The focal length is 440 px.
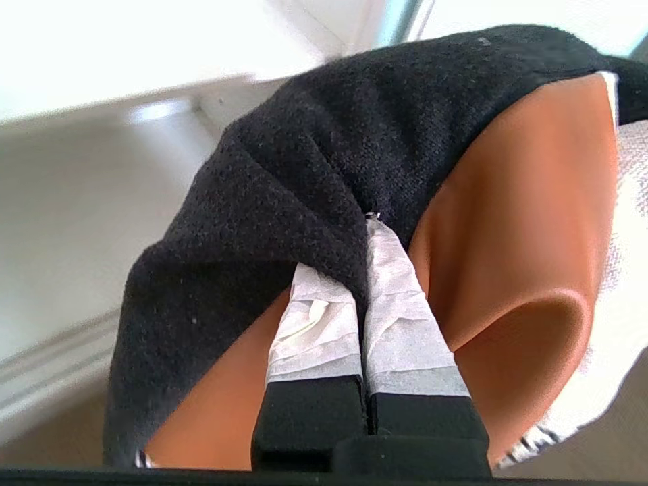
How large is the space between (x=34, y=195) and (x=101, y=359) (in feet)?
1.244

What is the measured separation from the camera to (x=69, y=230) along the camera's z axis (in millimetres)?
848

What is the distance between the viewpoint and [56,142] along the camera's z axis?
3.043 feet

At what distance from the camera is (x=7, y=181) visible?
85.2 centimetres

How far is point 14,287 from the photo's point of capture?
75.6 centimetres

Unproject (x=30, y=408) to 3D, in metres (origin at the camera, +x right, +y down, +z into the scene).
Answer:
(-0.466, 0.263, 0.669)

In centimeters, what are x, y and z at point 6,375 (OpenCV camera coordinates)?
(-51.2, 21.4, 67.8)

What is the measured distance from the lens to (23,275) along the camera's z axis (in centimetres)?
77.2

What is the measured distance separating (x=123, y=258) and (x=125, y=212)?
115 mm

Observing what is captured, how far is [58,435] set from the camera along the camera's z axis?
704 millimetres

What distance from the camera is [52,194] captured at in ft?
2.860

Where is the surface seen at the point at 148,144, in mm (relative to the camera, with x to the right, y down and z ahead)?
(-412, -231, 1015)

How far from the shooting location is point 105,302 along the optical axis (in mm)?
800

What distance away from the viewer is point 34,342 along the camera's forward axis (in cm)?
72.1

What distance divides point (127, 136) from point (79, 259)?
331 mm

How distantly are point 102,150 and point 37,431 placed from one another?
0.584m
